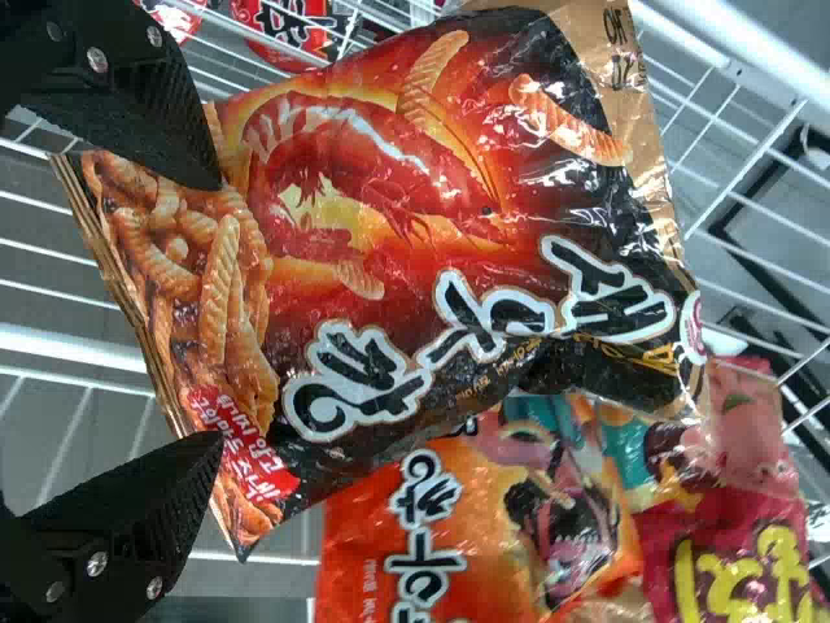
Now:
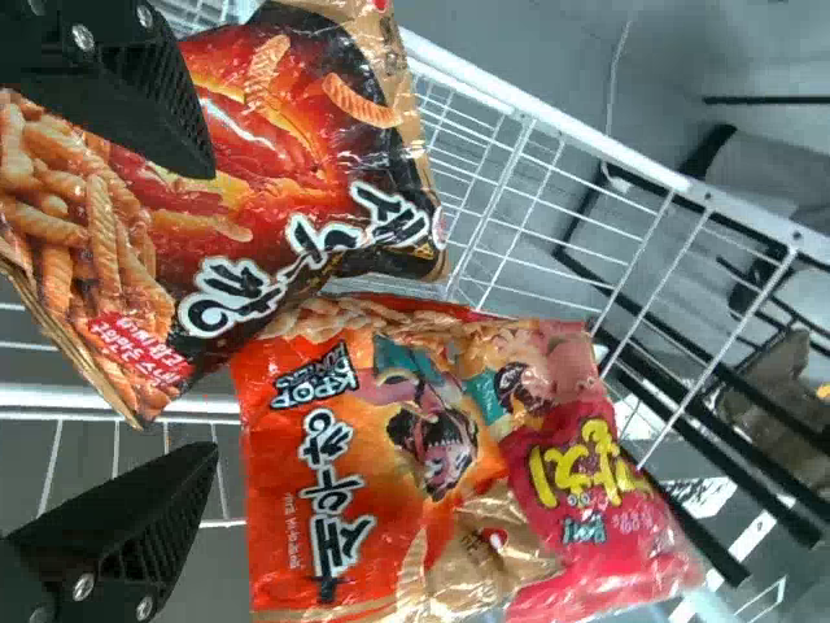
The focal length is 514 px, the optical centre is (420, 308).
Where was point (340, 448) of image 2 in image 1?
[442, 509]
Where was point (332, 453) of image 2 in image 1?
[431, 513]
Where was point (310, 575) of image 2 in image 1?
out of view
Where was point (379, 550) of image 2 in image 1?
out of view
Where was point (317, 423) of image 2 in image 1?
[418, 467]
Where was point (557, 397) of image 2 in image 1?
[725, 474]
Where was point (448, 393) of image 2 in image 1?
[587, 459]
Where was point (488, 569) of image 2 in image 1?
out of view
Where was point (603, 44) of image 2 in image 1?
out of view
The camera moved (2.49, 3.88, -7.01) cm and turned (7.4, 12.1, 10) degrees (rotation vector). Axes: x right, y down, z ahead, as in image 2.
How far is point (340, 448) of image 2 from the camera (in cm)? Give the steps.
Same point in image 1: (442, 509)
Lens distortion: small
With the camera's turn undone = (442, 509) rotated by (-7.4, -12.1, -10) degrees = (374, 594)
Disparity in y = 594 - 448 = 146 px
Pixels from centre = 594 - 308 = 286 px
Depth = (focal length * move down - pixels from centre * move ahead) / disparity = (514 * 3.88 - 286 * (-7.01)) / 146 = (1994.32 - (-2004.86)) / 146 = 3999.18 / 146 = 27.4 cm
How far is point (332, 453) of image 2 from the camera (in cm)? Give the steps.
Same point in image 1: (431, 513)
Lens distortion: small
With the camera's turn undone = (431, 513) rotated by (-7.4, -12.1, -10) degrees = (364, 602)
Disparity in y = 602 - 453 = 149 px
Pixels from centre = 602 - 308 = 294 px
Depth = (focal length * move down - pixels from centre * move ahead) / disparity = (514 * 3.88 - 294 * (-7.01)) / 149 = (1994.32 - (-2060.94)) / 149 = 4055.26 / 149 = 27.2 cm
